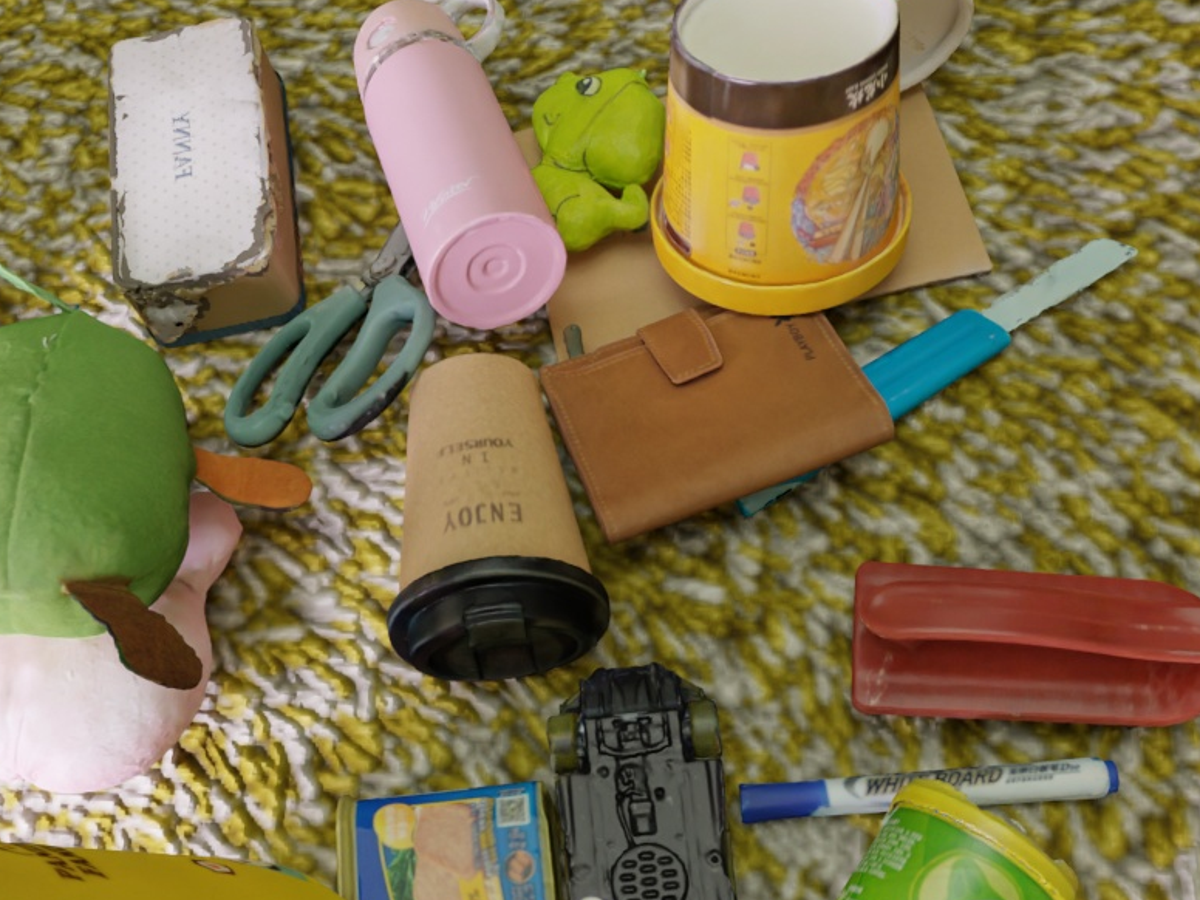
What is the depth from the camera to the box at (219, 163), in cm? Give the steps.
Opposite edges: (190, 25), (217, 339)
True size parallel to the image plane ~ 16.4 cm
Size in pixels = sqrt((217 - 190)**2 + (339 - 25)**2) = 315 px
Focal length ~ 1420 px
Depth = focal length * true size / size in pixels = 1420 * 16.4 / 315 = 73.9 cm
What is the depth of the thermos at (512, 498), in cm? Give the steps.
Opposite edges: (498, 354), (498, 682)
True size parallel to the image plane ~ 14.1 cm
Size in pixels = 682 - 354 = 328 px
Depth = focal length * true size / size in pixels = 1420 * 14.1 / 328 = 61.0 cm
